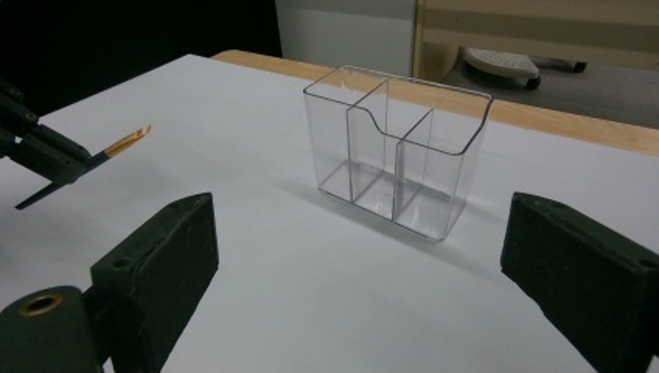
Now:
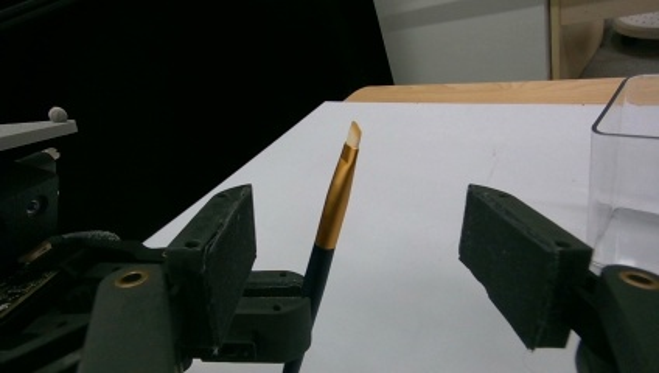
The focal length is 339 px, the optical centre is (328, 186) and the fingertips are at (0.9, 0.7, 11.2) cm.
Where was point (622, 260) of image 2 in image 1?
[340, 190]
